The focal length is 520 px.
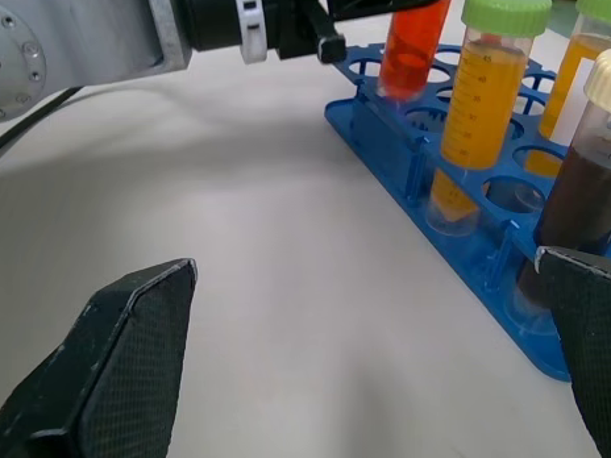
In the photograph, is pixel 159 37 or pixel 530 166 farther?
pixel 530 166

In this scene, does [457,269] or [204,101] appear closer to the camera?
[457,269]

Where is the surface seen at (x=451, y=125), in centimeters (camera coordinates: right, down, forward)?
(6.7, -4.8, 24.0)

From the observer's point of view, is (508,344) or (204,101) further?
(204,101)

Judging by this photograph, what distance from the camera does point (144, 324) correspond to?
0.243 feet

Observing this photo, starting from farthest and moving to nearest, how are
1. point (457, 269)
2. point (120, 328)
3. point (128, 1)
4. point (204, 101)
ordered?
point (204, 101)
point (457, 269)
point (128, 1)
point (120, 328)

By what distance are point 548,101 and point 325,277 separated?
148 mm

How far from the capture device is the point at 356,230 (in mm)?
271

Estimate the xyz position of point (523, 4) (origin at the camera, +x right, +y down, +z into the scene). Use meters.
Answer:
(0.084, -0.087, 0.200)

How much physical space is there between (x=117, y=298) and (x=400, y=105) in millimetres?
240

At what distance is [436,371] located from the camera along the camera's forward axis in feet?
0.670

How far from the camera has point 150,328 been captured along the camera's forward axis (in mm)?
76

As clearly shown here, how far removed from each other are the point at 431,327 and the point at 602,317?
0.149 meters

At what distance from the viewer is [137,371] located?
0.232 feet

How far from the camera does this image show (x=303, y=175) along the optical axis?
30.5 centimetres

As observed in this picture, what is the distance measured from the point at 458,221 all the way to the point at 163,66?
0.156m

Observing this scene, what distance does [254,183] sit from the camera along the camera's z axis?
0.296m

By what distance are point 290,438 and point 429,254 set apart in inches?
4.81

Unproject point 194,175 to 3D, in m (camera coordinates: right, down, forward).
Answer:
(-0.064, -0.030, 0.299)

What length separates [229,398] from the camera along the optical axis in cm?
18.9

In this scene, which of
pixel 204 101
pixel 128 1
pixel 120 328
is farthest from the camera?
pixel 204 101

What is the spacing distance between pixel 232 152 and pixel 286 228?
0.259 feet

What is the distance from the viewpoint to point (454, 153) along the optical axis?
0.243 m
